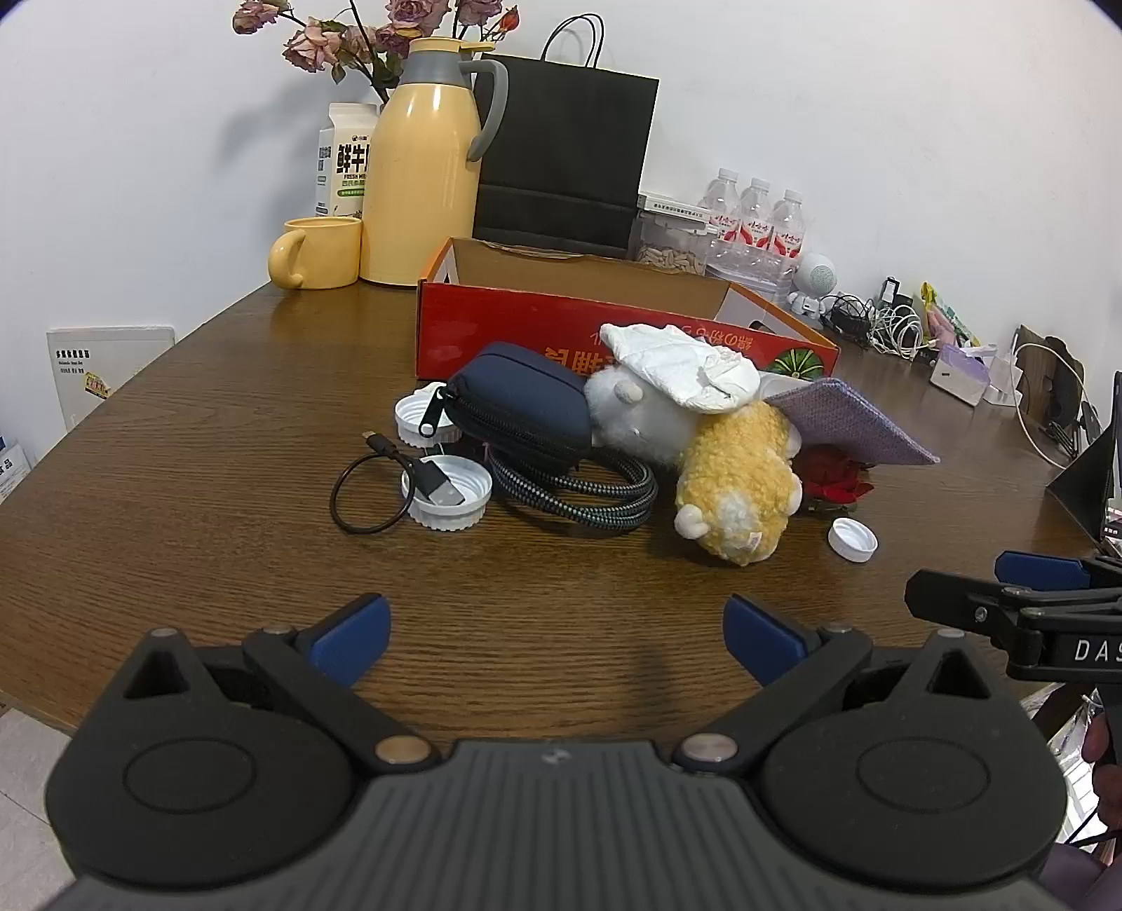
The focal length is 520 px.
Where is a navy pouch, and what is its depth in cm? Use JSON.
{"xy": [512, 400], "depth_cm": 22.9}
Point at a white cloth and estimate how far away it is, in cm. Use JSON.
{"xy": [707, 378], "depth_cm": 25.1}
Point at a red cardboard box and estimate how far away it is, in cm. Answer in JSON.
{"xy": [547, 302], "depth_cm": 33.3}
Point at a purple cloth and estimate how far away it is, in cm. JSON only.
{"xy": [832, 413], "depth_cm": 23.7}
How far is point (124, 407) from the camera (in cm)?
26.7
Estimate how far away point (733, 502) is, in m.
0.211
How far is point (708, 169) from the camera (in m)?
0.739
